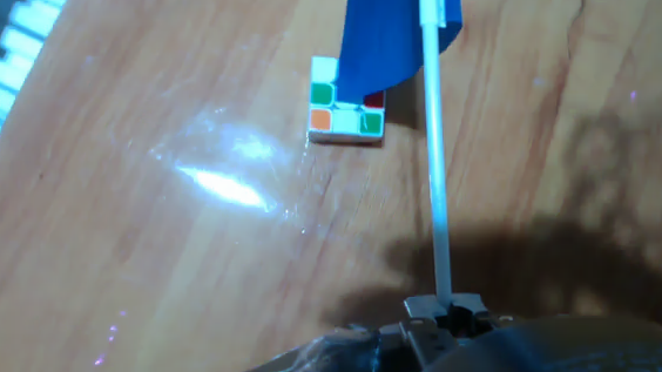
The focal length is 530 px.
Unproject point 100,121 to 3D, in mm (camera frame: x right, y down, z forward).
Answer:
(-185, -52, 436)

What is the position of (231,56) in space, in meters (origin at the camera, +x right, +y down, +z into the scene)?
(-0.080, -0.104, 0.435)

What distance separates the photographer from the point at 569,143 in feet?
1.424

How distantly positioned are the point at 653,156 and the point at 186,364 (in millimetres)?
422

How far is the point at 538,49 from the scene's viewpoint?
0.434 meters

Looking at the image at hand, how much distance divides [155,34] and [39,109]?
0.361ft

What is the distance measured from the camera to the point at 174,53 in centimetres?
43.5

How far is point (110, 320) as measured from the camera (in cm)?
43.9

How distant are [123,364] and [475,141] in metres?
0.341

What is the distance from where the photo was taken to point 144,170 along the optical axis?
17.20 inches

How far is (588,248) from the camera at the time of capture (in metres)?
0.435

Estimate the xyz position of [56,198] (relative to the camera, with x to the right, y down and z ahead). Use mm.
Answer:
(-220, 10, 437)

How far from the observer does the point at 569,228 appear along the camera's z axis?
43.5 centimetres

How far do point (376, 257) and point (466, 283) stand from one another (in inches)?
3.08

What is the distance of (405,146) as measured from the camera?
1.429 feet

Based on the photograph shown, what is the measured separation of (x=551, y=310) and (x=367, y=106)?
0.232 m

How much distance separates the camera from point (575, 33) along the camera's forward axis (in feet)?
1.424
